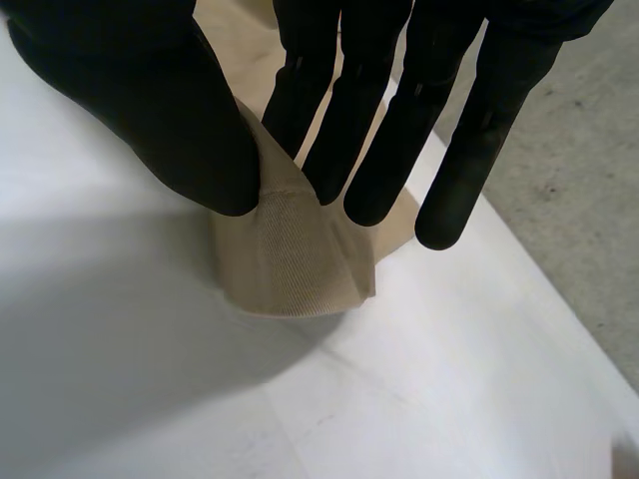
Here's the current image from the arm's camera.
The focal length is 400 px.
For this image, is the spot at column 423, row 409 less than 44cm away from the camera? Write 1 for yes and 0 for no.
1

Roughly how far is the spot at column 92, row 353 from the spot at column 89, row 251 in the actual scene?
4cm

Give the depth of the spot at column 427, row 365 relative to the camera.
22cm

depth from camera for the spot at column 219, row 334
14cm

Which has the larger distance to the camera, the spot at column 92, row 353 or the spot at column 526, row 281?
the spot at column 526, row 281

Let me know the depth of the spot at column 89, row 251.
13cm

